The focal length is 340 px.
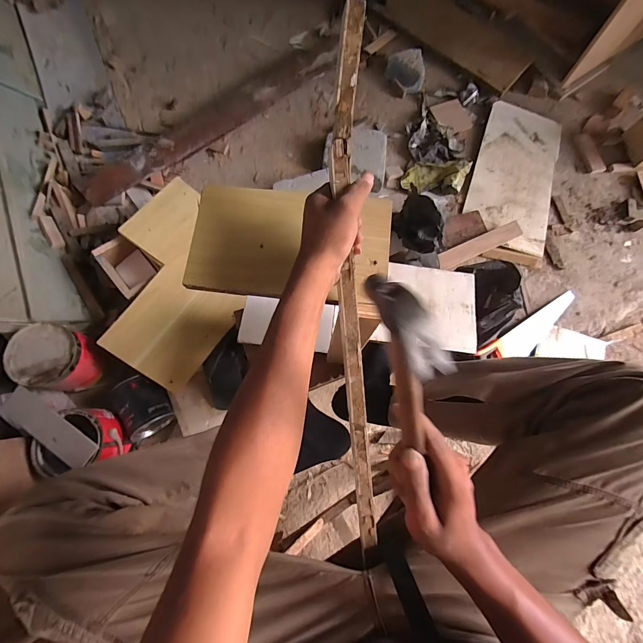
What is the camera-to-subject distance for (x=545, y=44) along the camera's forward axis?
4.222ft

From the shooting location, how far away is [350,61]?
0.33 meters

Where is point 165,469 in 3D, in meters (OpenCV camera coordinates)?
(-0.241, 0.229, 0.519)

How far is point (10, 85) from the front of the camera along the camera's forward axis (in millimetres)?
1123

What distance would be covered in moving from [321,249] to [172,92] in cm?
128.3

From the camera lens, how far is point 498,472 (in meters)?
0.43

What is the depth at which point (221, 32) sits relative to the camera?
52.17 inches

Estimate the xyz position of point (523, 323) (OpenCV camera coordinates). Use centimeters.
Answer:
(62.5, 0.8, 104.0)

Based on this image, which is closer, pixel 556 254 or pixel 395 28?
pixel 556 254

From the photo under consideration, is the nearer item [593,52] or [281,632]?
[281,632]

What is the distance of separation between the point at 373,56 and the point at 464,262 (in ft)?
2.82

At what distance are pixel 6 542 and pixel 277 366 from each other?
0.36m

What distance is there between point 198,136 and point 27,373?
0.85m

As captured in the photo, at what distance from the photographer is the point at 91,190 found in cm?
101.0

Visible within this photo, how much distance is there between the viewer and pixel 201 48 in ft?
4.24

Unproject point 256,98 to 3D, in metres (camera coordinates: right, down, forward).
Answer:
(-0.229, -0.781, 1.177)

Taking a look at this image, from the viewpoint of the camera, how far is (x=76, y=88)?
4.006ft

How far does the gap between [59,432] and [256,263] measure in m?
0.68

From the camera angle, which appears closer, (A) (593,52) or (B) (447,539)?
(B) (447,539)

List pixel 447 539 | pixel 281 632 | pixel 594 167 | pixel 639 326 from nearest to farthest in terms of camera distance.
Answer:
pixel 447 539, pixel 281 632, pixel 639 326, pixel 594 167

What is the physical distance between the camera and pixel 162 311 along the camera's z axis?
87.4cm

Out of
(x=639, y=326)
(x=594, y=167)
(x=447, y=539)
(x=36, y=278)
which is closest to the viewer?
(x=447, y=539)

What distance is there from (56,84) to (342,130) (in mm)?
1465
